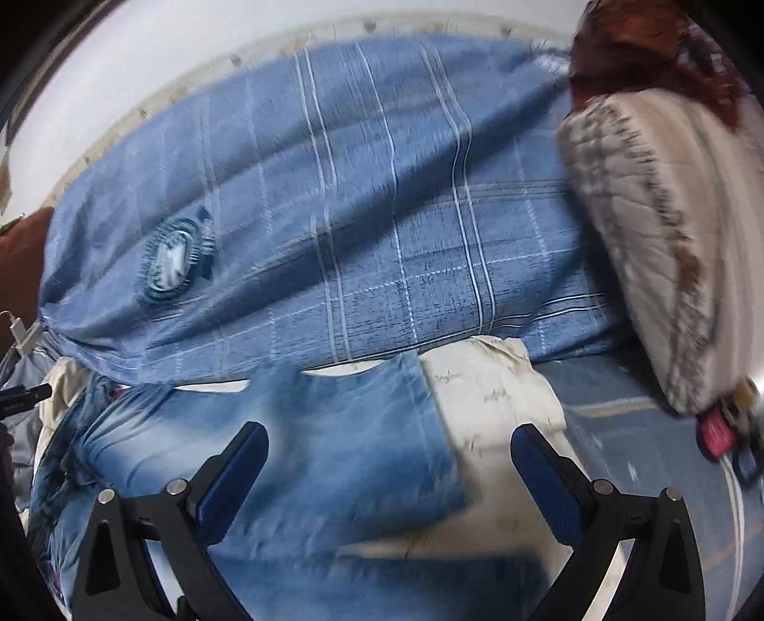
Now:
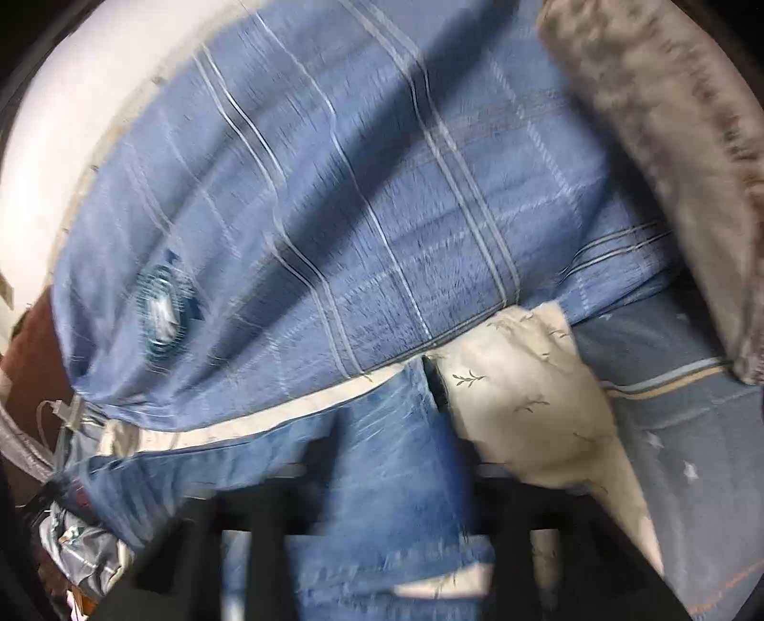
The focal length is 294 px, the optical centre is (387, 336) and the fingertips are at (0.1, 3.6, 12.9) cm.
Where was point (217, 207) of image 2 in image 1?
[267, 186]
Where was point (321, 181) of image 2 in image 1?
[373, 194]
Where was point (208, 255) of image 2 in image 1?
[242, 223]
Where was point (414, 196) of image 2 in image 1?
[431, 229]
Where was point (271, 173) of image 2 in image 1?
[326, 176]
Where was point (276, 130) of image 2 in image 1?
[343, 144]
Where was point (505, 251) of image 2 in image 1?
[490, 287]
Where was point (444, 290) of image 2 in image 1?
[437, 306]
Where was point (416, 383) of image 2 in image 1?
[409, 366]
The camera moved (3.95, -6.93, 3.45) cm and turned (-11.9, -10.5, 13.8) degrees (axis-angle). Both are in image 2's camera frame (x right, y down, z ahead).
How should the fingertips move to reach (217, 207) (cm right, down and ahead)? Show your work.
Same point in image 1: (267, 186)
Lens distortion: too large to triangulate
Depth ≈ 24.1 cm
Right of the camera ≈ -17.3 cm
Down from the camera ≈ -13.2 cm
Offset = (right, down, depth) - fingertips = (-17.3, -13.2, 24.1) - (0.1, 3.6, 12.9) = (-17.4, -16.8, 11.2) cm
Is that point where the fingertips would close? no
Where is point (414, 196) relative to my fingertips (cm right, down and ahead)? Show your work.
Same point in image 1: (431, 229)
Lens distortion: small
Without the rotation = (431, 229) rotated by (11.9, 10.5, -13.8) degrees = (457, 131)
Shift in y = 131 - 196 = -65 px
Pixels from centre = 131 - 336 = -205 px
Depth = (focal length · move down - pixels from centre · move ahead) / shift = (294 · (-6.93) - (-205) · 3.45) / (-65) = (-2037.42 - (-707.25)) / (-65) = -1330.17 / (-65) = 20.5 cm
Right of the camera ≈ 2.1 cm
Down from the camera ≈ -10.7 cm
Offset = (right, down, depth) - fingertips = (2.1, -10.7, 20.5) - (0.1, 3.6, 12.9) = (2.0, -14.3, 7.6) cm
Is that point where the fingertips would close? no
